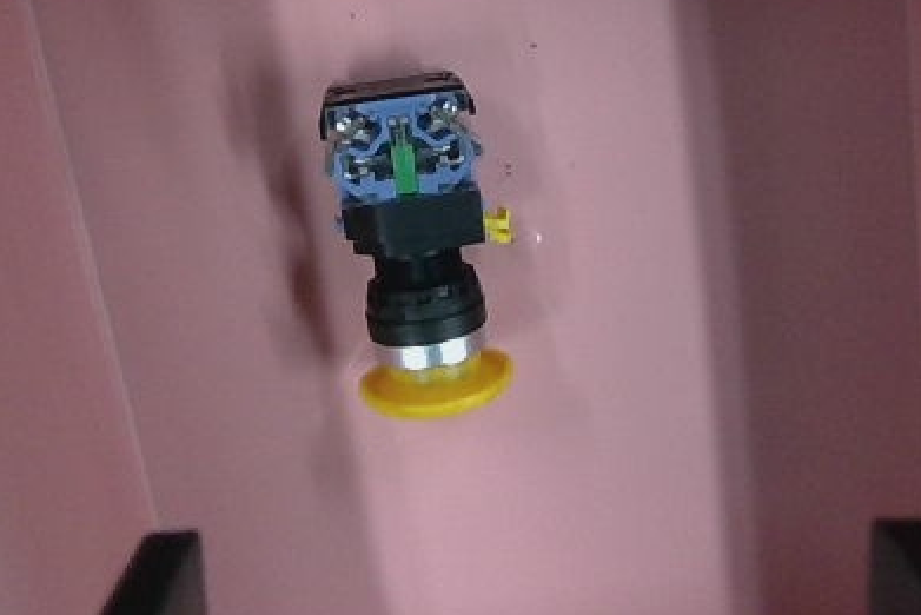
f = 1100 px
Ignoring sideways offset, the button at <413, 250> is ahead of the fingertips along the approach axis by 0.094 meters.
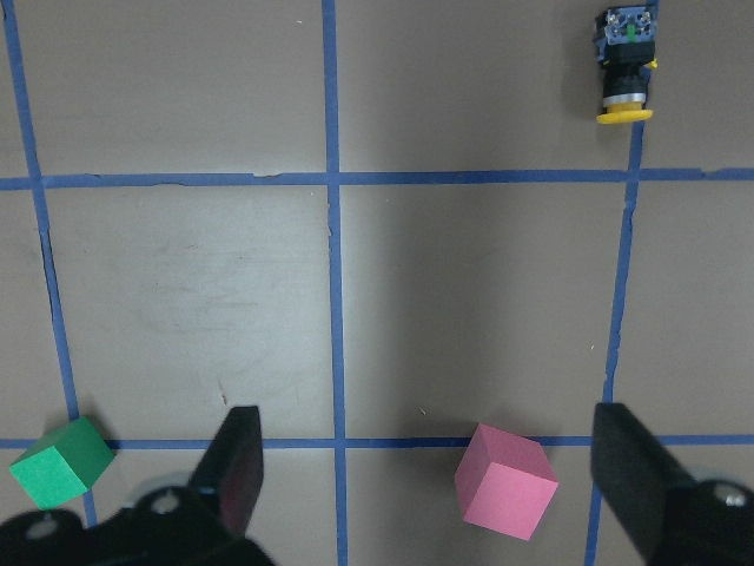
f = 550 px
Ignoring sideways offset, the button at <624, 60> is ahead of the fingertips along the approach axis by 0.264 meters.
